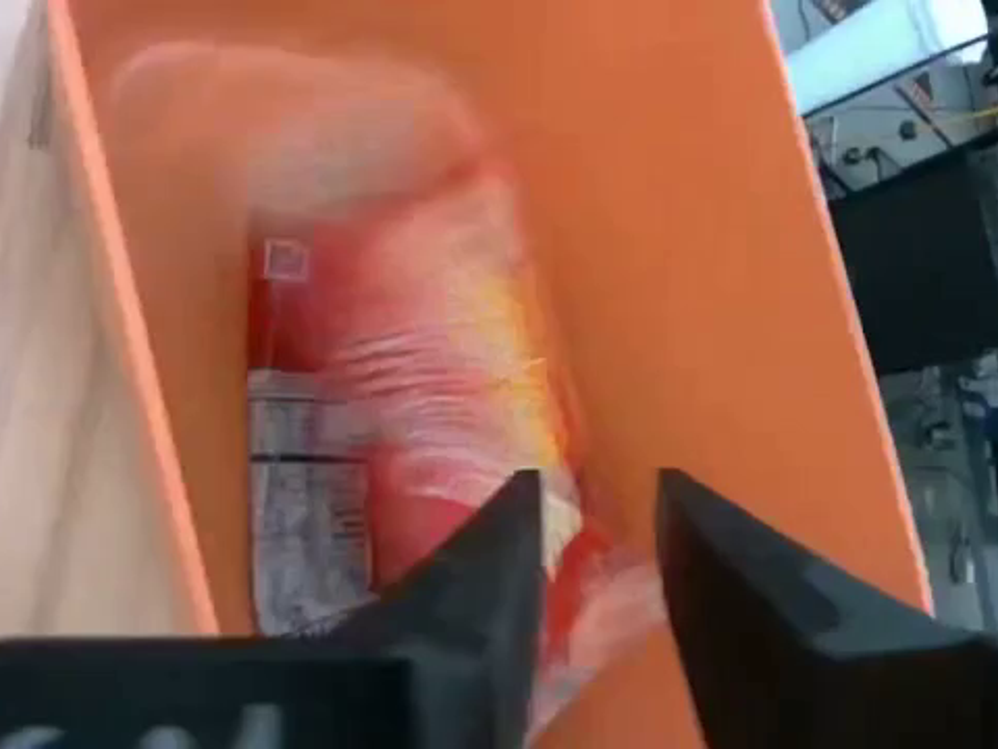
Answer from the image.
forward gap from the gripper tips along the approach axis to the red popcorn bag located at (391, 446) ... 8 cm.
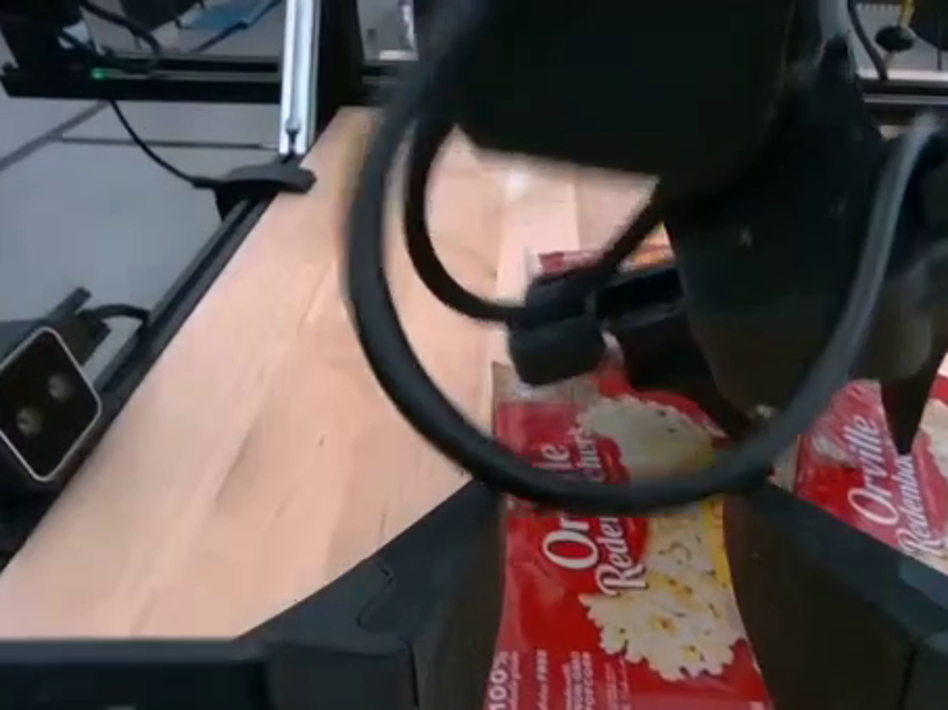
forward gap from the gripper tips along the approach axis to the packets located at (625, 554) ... 9 cm.
